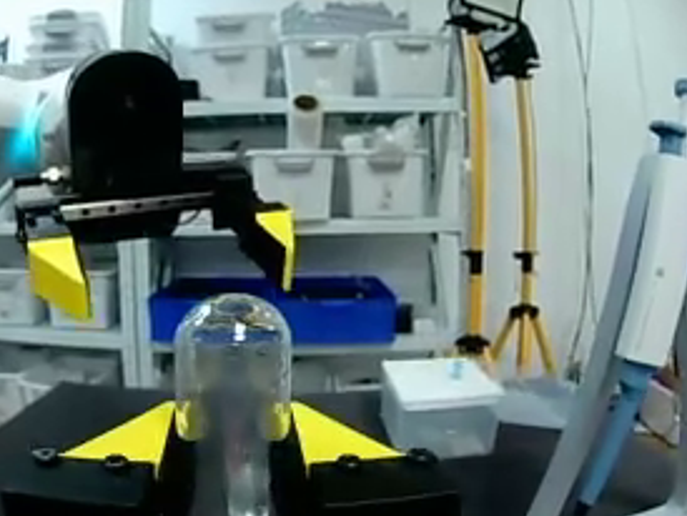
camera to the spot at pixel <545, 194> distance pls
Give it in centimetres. I'd say 237.7 centimetres.
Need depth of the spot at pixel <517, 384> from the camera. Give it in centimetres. I'd estimate 62.6 centimetres.
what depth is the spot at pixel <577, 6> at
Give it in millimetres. 2333 millimetres from the camera.
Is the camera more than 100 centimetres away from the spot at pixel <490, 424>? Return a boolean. False
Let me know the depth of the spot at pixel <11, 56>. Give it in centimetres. Depth: 211.8 centimetres.
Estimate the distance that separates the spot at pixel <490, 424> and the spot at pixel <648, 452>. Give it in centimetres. They're about 17.5 centimetres apart.
